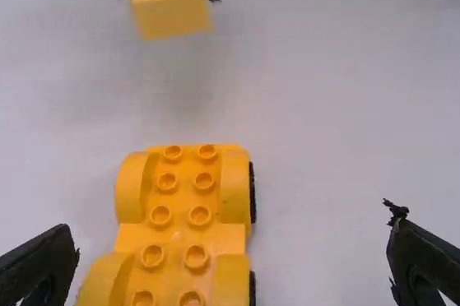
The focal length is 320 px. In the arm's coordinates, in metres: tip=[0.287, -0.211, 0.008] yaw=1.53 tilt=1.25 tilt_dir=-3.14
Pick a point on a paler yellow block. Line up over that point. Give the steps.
Paler yellow block: pixel (169, 6)
Where the gripper would land: (239, 265)
Error right in the picture ≈ -0.019 m
Error up in the picture ≈ 0.081 m
Picture right, in the arm's axes = (cos(yaw), sin(yaw)) = (cos(1.53), sin(1.53)) = (0.041, 0.999)
Picture up, in the arm's axes = (-sin(yaw), cos(yaw)) = (-0.999, 0.041)
Move = error right * picture right + error up * picture up = -0.019 * (0.041, 0.999) + 0.081 * (-0.999, 0.041) = (-0.082, -0.016) m
New position = tip + move = (0.287, -0.211) + (-0.082, -0.016) = (0.205, -0.227) m
Length of the move = sqrt((-0.082)^2 + (-0.016)^2) = 0.084 m
Lined up before the move (within 0.02 m)? 0.084 >= 0.02, so no
